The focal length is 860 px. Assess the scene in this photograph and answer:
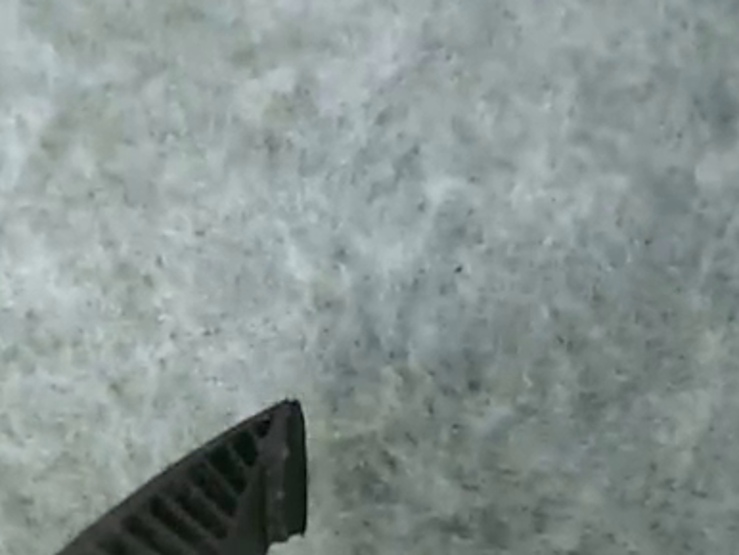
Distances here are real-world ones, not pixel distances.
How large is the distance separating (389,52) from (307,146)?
0.02m

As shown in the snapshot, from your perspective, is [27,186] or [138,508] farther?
[27,186]

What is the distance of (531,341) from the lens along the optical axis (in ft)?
0.45

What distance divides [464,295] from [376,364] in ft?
0.06

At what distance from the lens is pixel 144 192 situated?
131 mm

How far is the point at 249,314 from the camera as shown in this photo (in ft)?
0.43

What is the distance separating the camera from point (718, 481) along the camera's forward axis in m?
0.14

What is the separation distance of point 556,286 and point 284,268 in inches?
1.68

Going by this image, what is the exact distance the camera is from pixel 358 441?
0.14 metres

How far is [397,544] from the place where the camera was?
0.14 metres

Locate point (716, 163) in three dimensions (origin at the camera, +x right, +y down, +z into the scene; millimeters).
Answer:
(54, -18, 136)

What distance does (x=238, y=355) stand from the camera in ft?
0.44

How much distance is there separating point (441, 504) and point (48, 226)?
0.07 meters

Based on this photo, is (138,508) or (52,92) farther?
(52,92)

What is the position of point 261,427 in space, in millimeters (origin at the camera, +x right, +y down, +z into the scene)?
(-15, 21, 119)

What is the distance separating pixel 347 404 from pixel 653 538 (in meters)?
0.05

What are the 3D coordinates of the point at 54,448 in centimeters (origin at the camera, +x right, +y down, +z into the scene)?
(-4.8, 2.6, 13.2)

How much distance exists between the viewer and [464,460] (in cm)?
13.6

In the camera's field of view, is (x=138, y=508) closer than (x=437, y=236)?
Yes

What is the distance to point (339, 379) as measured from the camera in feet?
0.44

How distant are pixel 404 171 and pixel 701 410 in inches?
2.41
